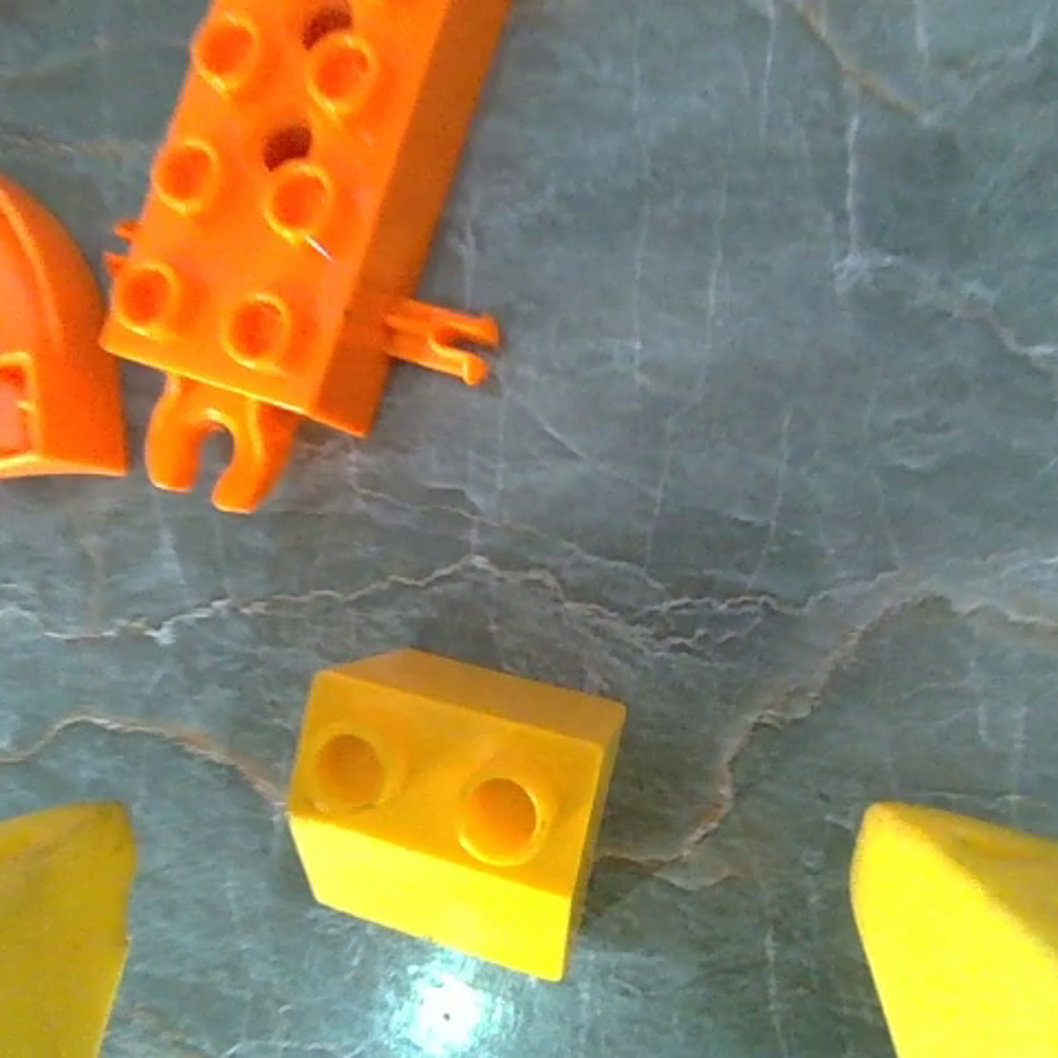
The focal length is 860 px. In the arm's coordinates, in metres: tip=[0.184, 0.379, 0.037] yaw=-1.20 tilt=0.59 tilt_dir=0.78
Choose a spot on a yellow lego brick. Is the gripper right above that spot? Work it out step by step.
Yellow lego brick: pixel (448, 792)
Spot straight below the gripper: (497, 845)
Gap right in the image ≈ -0.002 m
Gap up in the image ≈ 0.008 m
Image right, in the arm's axes = (cos(yaw), sin(yaw)) = (cos(-1.20), sin(-1.20)) = (0.362, -0.932)
Image up, in the arm's axes = (-sin(yaw), cos(yaw)) = (0.932, 0.362)
Move = gap right * image right + gap up * image up = -0.002 * (0.362, -0.932) + 0.008 * (0.932, 0.362) = (0.007, 0.005) m
Target = tip + move = (0.184, 0.379) + (0.007, 0.005) = (0.191, 0.384) m
Distance to move = sqrt(0.007^2 + 0.005^2) = 0.009 m
Lined up (within 0.02 m)? 0.009 < 0.02, so yes
